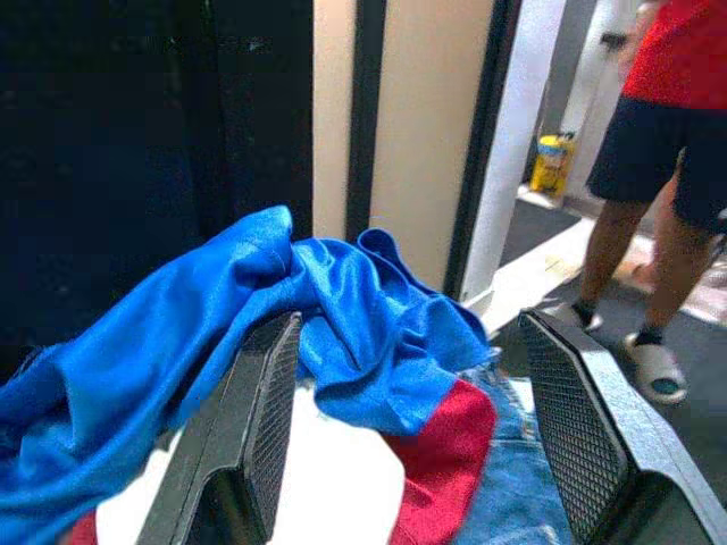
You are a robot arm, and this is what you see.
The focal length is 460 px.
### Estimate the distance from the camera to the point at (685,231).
105.0cm

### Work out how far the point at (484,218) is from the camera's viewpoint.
114.2cm

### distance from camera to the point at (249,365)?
8.4cm

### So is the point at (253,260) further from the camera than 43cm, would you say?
no

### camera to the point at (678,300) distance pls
114.1cm

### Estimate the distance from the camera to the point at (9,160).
25.9cm

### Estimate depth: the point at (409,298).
25.4cm

